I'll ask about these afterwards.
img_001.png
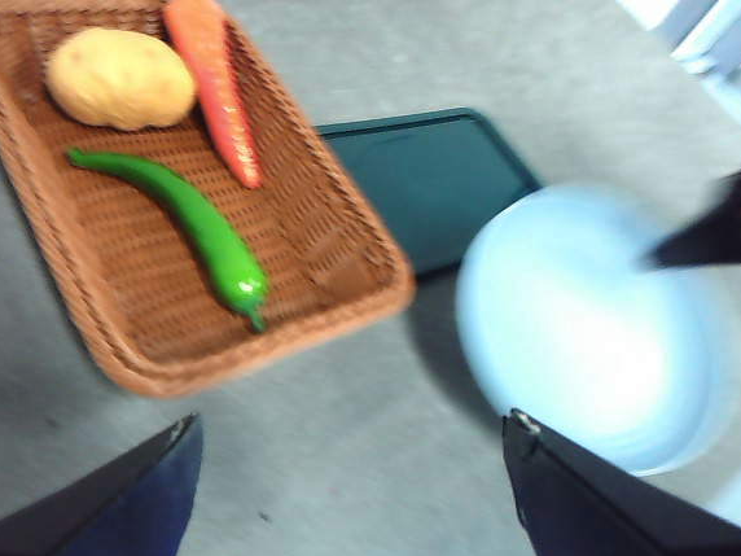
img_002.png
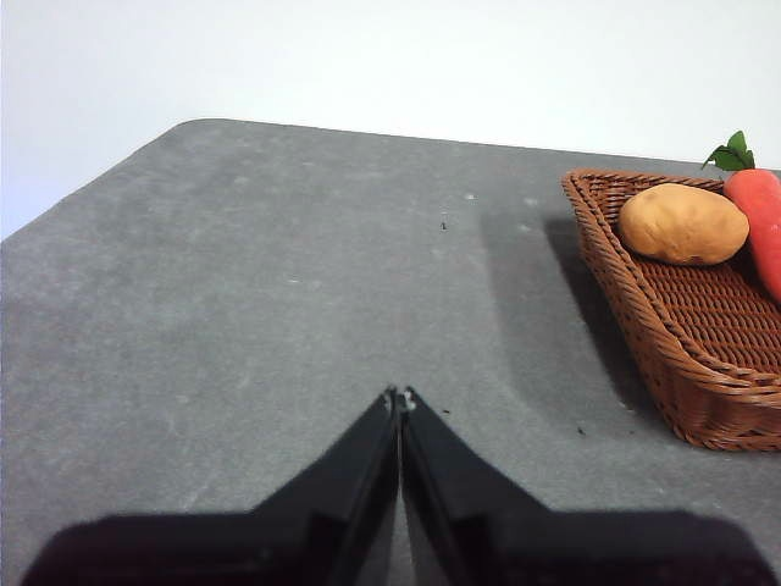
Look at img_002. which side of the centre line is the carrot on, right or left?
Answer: Right.
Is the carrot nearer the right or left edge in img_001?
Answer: Left.
